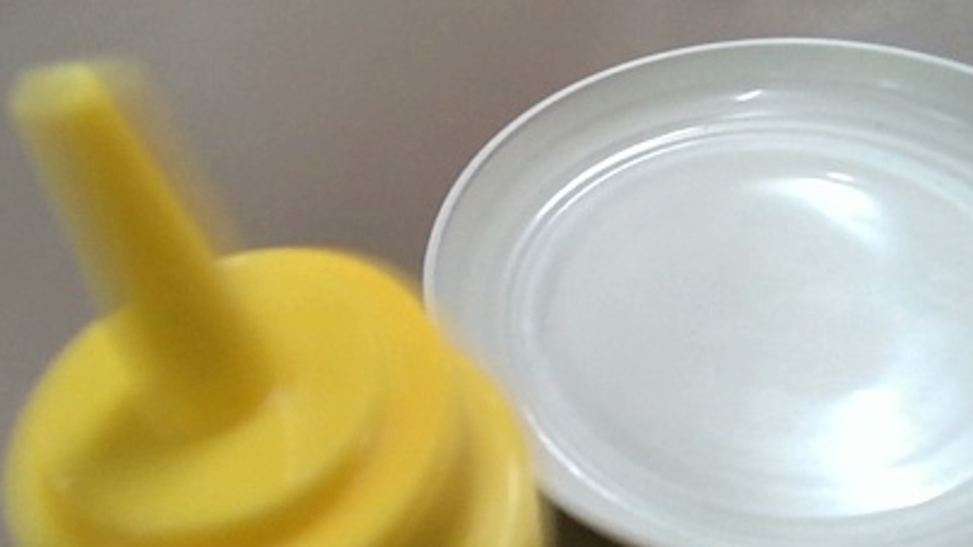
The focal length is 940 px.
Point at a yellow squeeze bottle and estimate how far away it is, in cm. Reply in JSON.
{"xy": [278, 524], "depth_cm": 6.5}
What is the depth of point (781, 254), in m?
0.275
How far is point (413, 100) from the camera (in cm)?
36.6
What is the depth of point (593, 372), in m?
0.254
